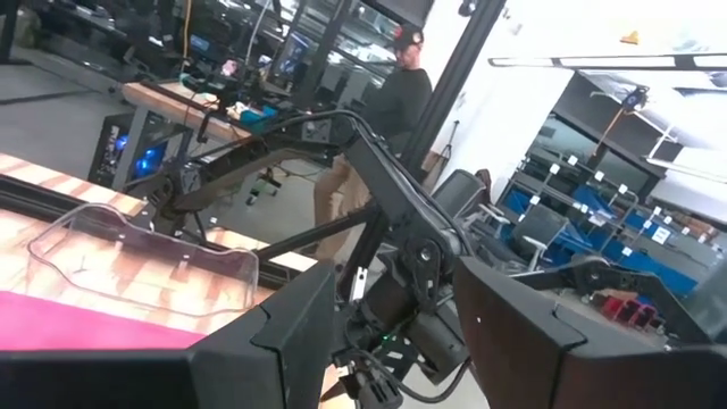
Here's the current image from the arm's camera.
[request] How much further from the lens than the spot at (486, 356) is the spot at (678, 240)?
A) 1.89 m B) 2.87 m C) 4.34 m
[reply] C
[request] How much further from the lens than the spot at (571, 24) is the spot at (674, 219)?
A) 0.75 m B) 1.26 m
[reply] B
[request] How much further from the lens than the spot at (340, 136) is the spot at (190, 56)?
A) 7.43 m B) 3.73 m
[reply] B
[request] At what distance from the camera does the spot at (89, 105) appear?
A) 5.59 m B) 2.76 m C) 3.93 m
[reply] C
